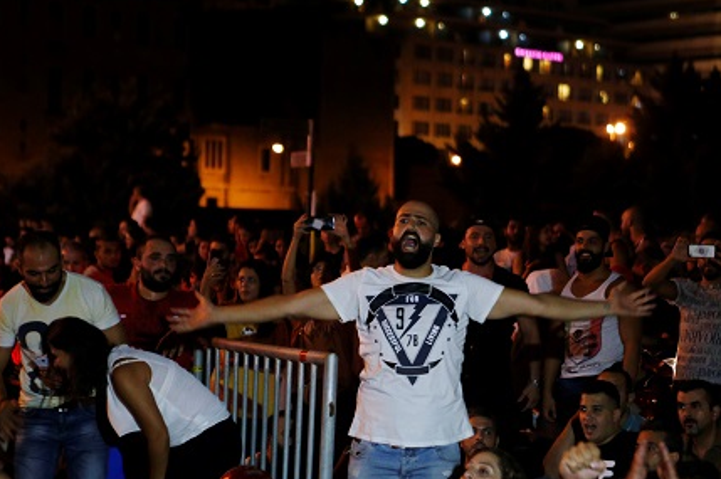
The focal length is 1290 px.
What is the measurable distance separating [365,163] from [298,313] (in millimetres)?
65124

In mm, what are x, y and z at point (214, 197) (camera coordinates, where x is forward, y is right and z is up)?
(70737, -7943, 2277)

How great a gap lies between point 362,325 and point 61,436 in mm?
2291

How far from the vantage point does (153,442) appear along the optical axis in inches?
284

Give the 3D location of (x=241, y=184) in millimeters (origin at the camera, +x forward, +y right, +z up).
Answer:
(72273, -6625, 3076)

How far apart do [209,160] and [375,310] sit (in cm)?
6531

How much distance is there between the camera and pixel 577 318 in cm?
654

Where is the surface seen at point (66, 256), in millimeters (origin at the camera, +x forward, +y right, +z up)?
(13344, -3006, -174)

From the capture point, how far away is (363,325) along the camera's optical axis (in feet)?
22.3

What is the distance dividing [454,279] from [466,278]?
63 millimetres

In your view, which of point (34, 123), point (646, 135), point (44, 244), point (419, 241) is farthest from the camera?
point (34, 123)

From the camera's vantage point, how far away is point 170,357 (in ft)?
28.6

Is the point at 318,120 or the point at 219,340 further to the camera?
the point at 318,120

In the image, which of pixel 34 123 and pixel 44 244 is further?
pixel 34 123

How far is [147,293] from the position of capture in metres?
9.22

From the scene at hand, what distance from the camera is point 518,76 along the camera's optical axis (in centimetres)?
6012

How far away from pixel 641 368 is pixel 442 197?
209ft

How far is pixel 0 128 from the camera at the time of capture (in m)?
68.5

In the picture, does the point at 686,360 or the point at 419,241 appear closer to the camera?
the point at 419,241

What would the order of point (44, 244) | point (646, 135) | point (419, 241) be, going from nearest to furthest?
point (419, 241), point (44, 244), point (646, 135)

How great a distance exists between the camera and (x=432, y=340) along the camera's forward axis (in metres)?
6.66

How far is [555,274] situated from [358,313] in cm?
437

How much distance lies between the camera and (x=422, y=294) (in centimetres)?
668
